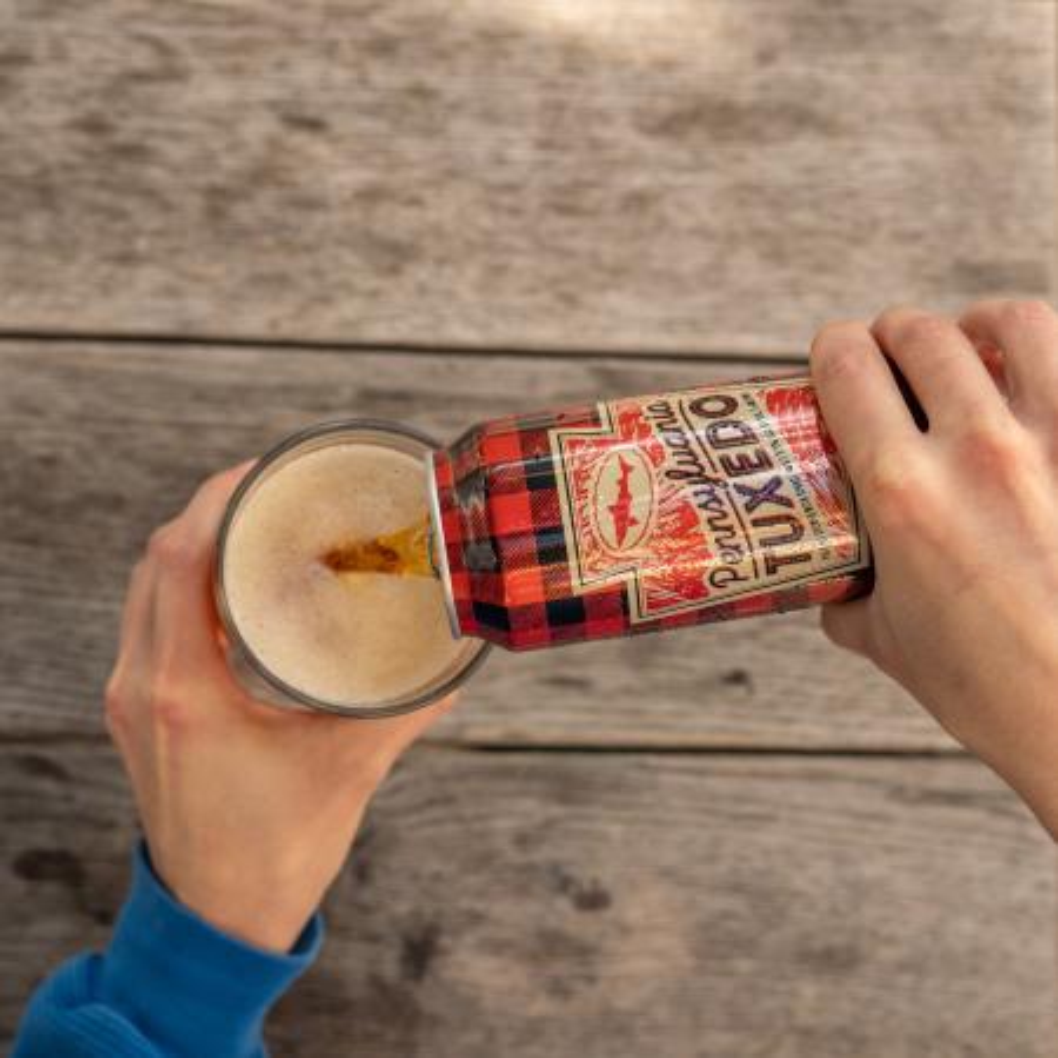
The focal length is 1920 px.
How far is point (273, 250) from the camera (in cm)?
71.0
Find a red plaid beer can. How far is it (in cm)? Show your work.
Pixel: (645, 513)
Edge pixels: (433, 541), (852, 490)
Size in pixels = √((852 − 433)² + (541 − 490)²) = 422 px
Real size ≈ 11.7 cm
Distance = focal length × real size / size in pixels = 1920 × 11.7 / 422 = 53.2 cm
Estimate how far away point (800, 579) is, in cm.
53.3
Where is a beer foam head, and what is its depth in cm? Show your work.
Pixel: (327, 603)
Edge pixels: (295, 457), (382, 701)
Size in pixels = √((382 − 295)² + (701 − 457)²) = 259 px
Real size ≈ 8.1 cm
Distance = focal length × real size / size in pixels = 1920 × 8.1 / 259 = 60.0 cm
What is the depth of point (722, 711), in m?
0.712
